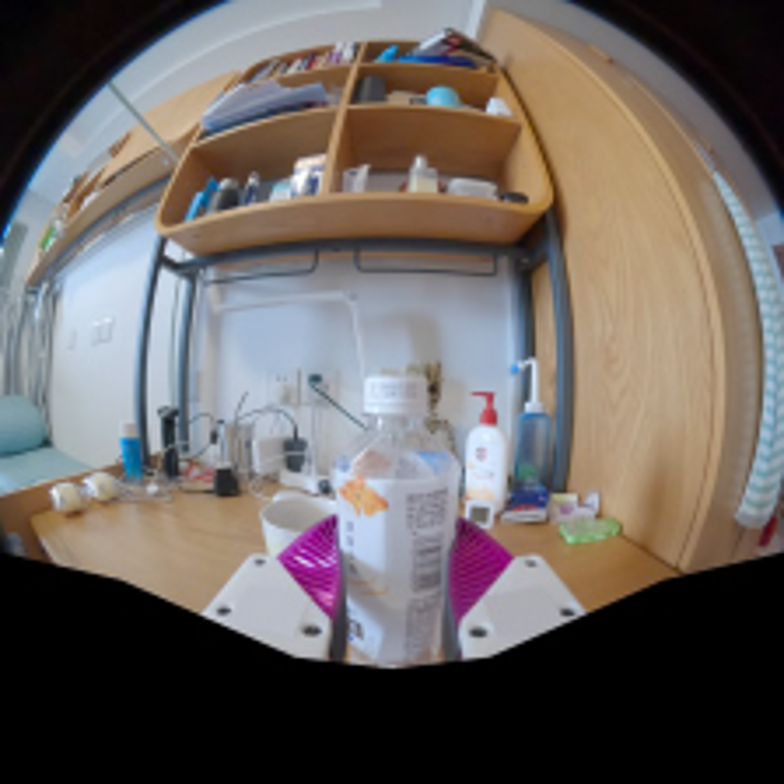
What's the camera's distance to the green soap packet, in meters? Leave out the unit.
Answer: 0.313
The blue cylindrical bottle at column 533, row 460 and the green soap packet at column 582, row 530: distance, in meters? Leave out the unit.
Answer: 0.216
